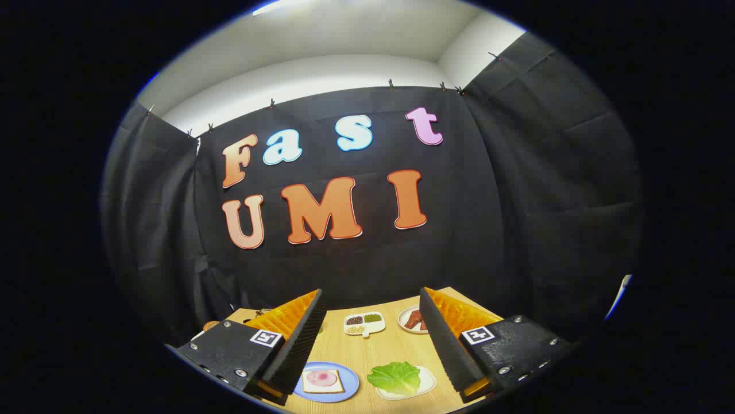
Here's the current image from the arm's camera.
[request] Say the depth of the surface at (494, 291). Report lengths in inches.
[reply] Around 33.0 inches
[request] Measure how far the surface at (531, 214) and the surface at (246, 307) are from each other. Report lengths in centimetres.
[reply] Around 171.6 centimetres
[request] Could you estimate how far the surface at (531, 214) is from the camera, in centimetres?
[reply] Around 67.7 centimetres
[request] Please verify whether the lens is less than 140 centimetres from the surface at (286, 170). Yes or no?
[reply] Yes
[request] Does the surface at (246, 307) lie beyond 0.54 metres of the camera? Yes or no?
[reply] Yes
